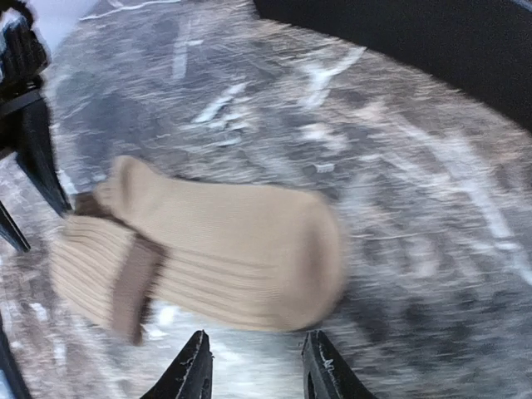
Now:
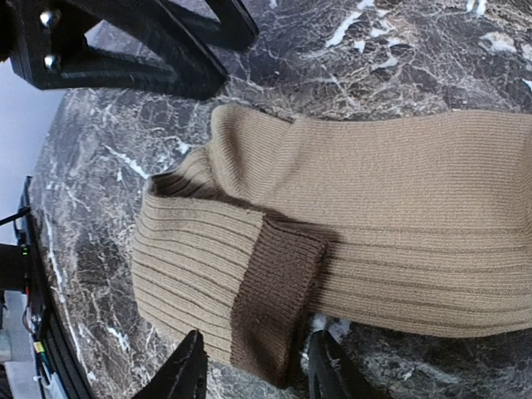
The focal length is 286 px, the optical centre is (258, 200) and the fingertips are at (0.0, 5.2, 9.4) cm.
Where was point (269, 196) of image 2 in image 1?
[139, 221]
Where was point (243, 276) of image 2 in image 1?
[115, 271]
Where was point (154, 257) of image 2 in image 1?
[68, 252]
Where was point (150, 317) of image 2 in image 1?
[62, 295]
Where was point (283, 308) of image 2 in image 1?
[133, 293]
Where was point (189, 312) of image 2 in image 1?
[85, 291]
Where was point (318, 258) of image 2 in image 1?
[152, 264]
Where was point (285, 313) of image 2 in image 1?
[134, 296]
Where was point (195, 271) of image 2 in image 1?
[90, 263]
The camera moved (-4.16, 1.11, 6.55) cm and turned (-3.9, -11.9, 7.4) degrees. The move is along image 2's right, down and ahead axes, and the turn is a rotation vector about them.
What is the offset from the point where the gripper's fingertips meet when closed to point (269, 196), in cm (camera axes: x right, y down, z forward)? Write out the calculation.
Match in image 1: (139, 221)
Lens distortion: too large to triangulate
Estimated depth: about 11.5 cm
Right of the camera = (x - centre x) * depth / focal length = (269 - 258) * 11.5 / 286 = 0.4 cm
Down from the camera = (y - centre y) * depth / focal length = (196 - 200) * 11.5 / 286 = -0.2 cm
From the fingertips = (right, down, depth) - fingertips = (0.4, -0.2, 11.5) - (0.0, 5.2, 9.4) = (0.4, -5.4, 2.1) cm
Between the fingers? no
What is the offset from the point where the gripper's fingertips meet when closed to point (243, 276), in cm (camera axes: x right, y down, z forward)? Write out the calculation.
Match in image 1: (115, 271)
Lens distortion: too large to triangulate
Estimated depth: about 10.9 cm
Right of the camera = (x - centre x) * depth / focal length = (243 - 258) * 10.9 / 286 = -0.6 cm
Down from the camera = (y - centre y) * depth / focal length = (276 - 200) * 10.9 / 286 = 2.9 cm
From the fingertips = (right, down, depth) - fingertips = (-0.6, 2.9, 10.9) - (0.0, 5.2, 9.4) = (-0.6, -2.3, 1.5) cm
Between the fingers? no
